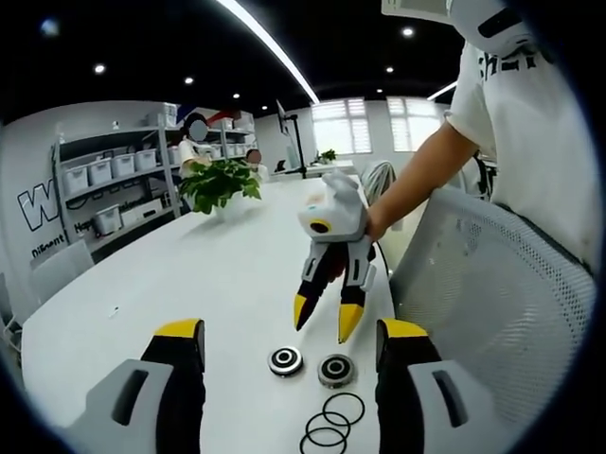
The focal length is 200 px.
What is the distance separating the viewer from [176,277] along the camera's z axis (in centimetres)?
45.3

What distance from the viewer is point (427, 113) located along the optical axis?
13.752 feet

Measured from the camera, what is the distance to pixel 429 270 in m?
0.250

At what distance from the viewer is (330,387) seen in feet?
0.561

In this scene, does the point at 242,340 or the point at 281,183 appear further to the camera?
the point at 281,183

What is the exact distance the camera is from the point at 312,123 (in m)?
5.215

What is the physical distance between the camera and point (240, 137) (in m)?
4.244

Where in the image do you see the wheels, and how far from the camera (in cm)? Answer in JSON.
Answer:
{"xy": [285, 360], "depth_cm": 19.8}

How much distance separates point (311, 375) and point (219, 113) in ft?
16.006

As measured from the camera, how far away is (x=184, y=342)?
7.3 centimetres

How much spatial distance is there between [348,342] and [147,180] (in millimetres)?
3051

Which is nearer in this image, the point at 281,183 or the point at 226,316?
the point at 226,316

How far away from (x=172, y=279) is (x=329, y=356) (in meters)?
0.441

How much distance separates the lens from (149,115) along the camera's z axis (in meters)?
1.889

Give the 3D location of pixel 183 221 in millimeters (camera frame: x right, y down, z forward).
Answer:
(-690, -49, 1066)

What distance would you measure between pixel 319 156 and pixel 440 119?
157.33 inches

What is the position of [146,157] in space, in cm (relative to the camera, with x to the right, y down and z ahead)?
(-175.0, -83.8, 171.0)

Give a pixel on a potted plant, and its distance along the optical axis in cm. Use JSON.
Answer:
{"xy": [217, 182], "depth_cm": 77.8}

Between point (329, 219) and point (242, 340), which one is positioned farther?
point (242, 340)
